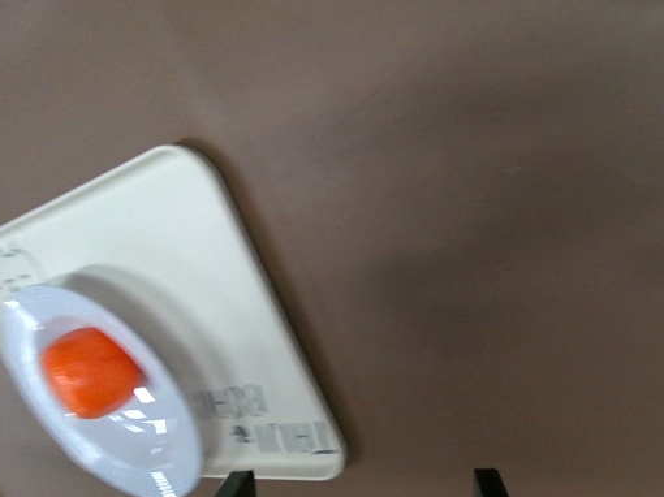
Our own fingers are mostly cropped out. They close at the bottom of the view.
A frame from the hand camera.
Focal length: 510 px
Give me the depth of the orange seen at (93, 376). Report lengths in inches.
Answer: Somewhere near 15.9 inches.
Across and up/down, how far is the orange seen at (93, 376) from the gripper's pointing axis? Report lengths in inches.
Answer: The alignment correction needed for the orange seen at (93, 376) in the gripper frame is 9.2 inches to the left and 1.0 inches down.
